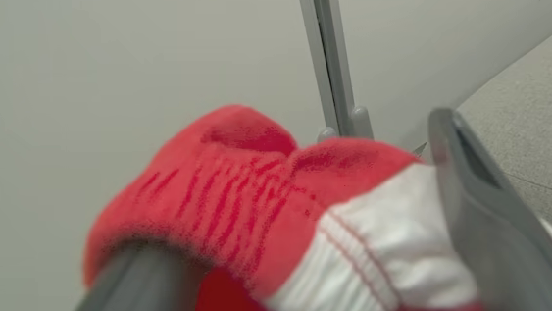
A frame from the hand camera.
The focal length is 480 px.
Depth-wise, which is further back, the point at (64,256) or the point at (486,228)?
the point at (64,256)
What distance is the point at (27,83) from the camera at? Roughly is fine.
0.51 meters
How much distance lies between the point at (78,117) and the point at (336,84), point to point? Roughly is fine.
0.39 meters
How far is the point at (78,117) from me, looking through this camera? Roughly is fine.
0.55 meters
Let me know the depth of the point at (336,84). Roughly is fine.
0.78 meters
If you measured from the camera, would the point at (549,70) or the point at (526,170) be closer?
the point at (526,170)
